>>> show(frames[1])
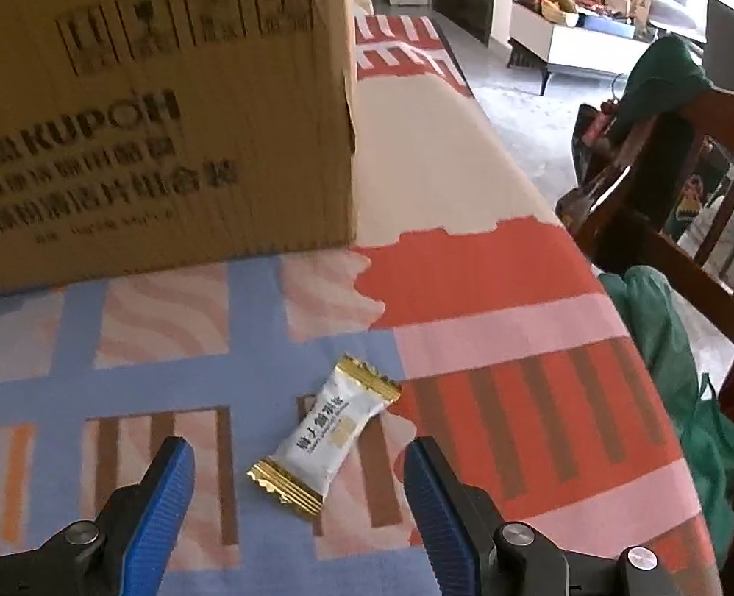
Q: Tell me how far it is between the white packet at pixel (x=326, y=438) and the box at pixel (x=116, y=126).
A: Straight line: 13 centimetres.
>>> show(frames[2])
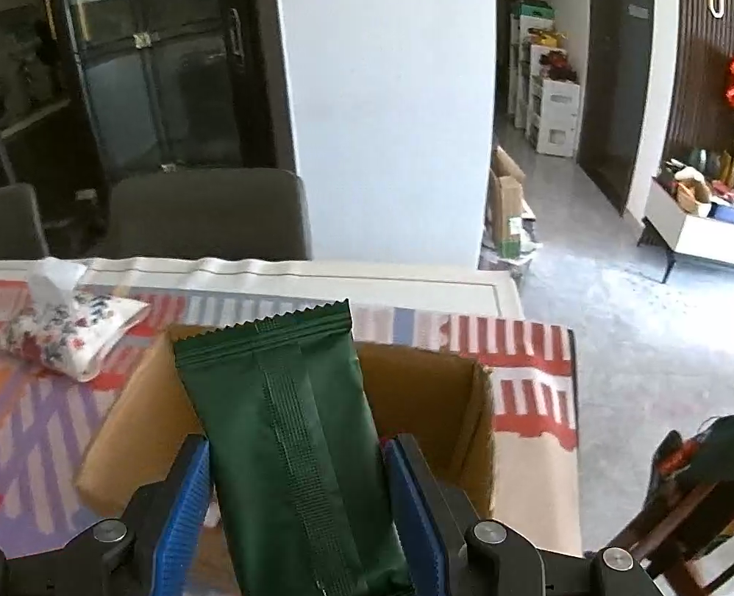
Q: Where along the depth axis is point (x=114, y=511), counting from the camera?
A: Close to 20 centimetres.
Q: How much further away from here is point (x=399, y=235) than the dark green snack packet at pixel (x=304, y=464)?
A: 137 centimetres.
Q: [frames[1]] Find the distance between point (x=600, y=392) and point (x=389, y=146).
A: Approximately 18 centimetres.
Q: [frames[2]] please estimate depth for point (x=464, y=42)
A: I'd estimate 109 centimetres.
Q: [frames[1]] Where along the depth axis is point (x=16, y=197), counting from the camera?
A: It's roughly 14 centimetres from the lens.
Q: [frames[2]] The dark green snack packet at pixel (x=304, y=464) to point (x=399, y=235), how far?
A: It's about 140 centimetres.
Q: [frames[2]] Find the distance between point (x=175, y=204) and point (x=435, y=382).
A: Roughly 57 centimetres in a straight line.
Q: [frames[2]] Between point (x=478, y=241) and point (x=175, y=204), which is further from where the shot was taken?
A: I think point (x=478, y=241).
